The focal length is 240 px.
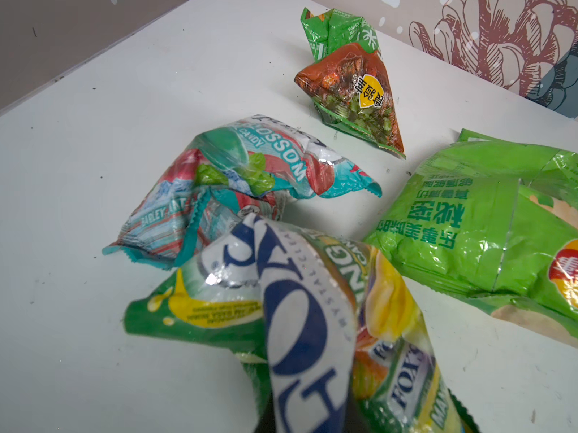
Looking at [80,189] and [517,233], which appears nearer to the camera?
[517,233]

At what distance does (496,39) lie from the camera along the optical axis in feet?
1.098

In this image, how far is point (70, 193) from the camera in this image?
180 millimetres

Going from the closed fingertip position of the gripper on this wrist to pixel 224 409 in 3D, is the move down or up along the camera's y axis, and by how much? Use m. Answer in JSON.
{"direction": "down", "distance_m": 0.049}

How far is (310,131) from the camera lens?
0.246 meters

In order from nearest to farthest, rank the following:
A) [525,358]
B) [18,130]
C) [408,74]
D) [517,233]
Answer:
[517,233], [525,358], [18,130], [408,74]

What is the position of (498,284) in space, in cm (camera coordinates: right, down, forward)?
(12.4, 3.8, 13.5)

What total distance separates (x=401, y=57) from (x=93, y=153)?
0.392 m

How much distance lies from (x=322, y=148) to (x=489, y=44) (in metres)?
0.405

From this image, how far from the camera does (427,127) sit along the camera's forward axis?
28.0 cm

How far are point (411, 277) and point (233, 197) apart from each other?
13.4 cm

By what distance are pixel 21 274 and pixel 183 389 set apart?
0.113 meters

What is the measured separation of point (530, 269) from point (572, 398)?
0.120 m

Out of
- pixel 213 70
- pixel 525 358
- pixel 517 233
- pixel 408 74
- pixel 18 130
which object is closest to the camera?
pixel 517 233

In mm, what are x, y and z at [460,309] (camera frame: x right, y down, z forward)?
(134, 67, 181)

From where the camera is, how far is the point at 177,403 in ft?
0.446

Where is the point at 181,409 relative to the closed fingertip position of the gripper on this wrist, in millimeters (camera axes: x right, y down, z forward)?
(-64, 47, 39)

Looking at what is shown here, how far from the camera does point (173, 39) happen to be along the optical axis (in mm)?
276

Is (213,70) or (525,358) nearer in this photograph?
(525,358)

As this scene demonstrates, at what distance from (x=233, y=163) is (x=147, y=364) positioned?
0.374 feet

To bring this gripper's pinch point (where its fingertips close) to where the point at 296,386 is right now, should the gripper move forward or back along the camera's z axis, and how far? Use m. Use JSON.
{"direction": "back", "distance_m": 0.044}

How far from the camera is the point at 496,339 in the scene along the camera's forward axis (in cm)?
17.4

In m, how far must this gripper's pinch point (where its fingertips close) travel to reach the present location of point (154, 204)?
0.100

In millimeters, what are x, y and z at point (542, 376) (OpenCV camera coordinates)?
(186, 110, 166)

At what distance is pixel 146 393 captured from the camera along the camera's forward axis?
0.136 meters

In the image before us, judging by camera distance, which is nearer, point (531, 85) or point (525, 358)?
point (525, 358)

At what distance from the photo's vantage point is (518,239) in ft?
0.441
